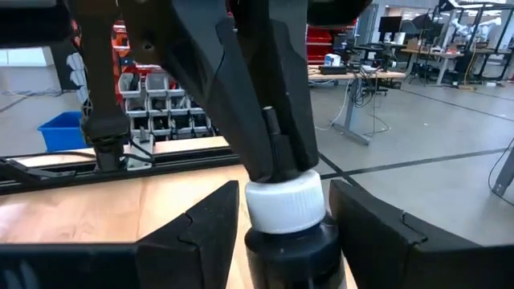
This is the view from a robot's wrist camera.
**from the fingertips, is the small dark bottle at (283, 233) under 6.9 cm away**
Yes

